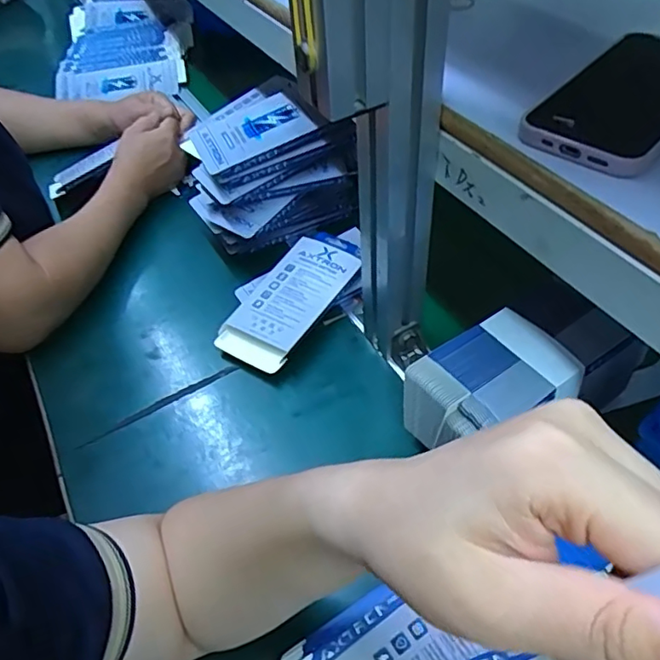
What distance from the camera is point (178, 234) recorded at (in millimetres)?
663

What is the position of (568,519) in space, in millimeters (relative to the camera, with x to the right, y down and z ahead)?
(60, 47, 138)

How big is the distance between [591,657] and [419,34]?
0.31 m

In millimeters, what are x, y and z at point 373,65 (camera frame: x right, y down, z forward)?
(25, -149, 317)

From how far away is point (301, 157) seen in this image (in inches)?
22.44

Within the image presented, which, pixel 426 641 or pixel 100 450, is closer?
pixel 426 641

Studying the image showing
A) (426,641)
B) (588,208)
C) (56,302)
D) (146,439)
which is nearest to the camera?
(588,208)

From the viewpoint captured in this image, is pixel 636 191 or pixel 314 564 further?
pixel 636 191

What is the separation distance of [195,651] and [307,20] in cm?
36.4

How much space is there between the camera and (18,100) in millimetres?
781

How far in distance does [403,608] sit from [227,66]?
85.4 cm

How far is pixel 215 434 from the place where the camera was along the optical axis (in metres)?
0.48

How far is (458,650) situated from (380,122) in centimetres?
32.7

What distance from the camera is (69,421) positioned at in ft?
1.69

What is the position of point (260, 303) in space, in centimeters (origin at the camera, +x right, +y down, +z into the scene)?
(-6.8, -2.6, 54.3)

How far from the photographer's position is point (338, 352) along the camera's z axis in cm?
53.4

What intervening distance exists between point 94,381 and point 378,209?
0.32m

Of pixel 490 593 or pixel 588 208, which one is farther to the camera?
pixel 588 208

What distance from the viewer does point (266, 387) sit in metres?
0.51

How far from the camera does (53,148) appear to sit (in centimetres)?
81.6

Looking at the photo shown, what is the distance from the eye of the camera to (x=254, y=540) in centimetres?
24.7

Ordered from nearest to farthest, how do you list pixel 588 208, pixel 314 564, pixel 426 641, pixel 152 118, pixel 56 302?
pixel 314 564, pixel 588 208, pixel 426 641, pixel 56 302, pixel 152 118

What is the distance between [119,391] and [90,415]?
0.03 meters
